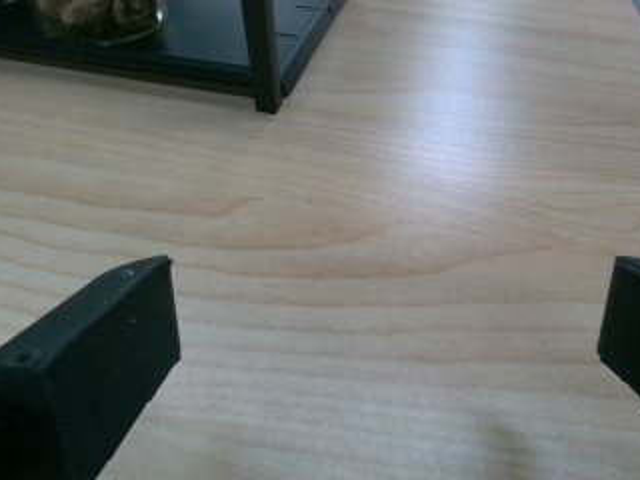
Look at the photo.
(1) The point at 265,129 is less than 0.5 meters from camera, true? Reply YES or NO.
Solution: YES.
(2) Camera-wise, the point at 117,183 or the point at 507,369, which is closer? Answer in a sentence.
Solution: I'd say the point at 507,369.
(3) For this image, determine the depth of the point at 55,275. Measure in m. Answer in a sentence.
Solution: It's 0.145 meters away.
